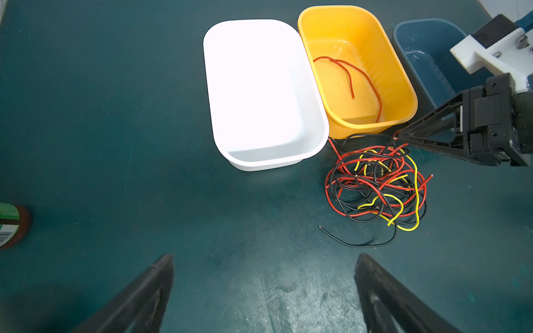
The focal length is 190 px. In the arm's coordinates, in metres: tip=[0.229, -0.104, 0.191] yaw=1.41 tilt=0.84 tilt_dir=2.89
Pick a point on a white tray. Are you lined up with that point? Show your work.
White tray: pixel (271, 130)
Where the gripper would land if lowered straight down: (248, 248)
Error right in the picture ≈ 0.036 m
Error up in the picture ≈ 0.179 m
Picture right, in the arm's axes = (cos(yaw), sin(yaw)) = (cos(1.41), sin(1.41)) = (0.160, 0.987)
Picture up, in the arm's axes = (-sin(yaw), cos(yaw)) = (-0.987, 0.160)
Move = error right · picture right + error up · picture up = 0.036 · (0.160, 0.987) + 0.179 · (-0.987, 0.160) = (-0.171, 0.064) m
New position = tip + move = (0.229, -0.104) + (-0.171, 0.064) = (0.058, -0.040) m
Length of the move = √((-0.171)² + 0.064²) = 0.183 m
Lined up (within 0.02 m)? 0.183 ≥ 0.02, so no
